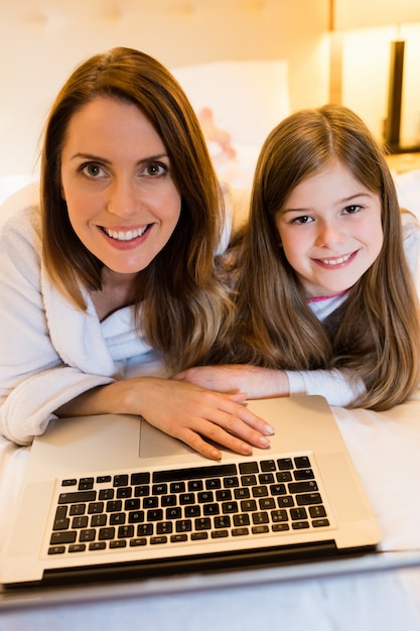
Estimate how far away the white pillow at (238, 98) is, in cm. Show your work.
Edge pixels: (172, 72), (287, 72)
Real size ≈ 38.5 cm
Size in the image = 287 - 172 = 115 px
Focal length ≈ 580 px
Distance from the camera = focal length * real size / size in the image = 580 * 38.5 / 115 = 194.2 cm
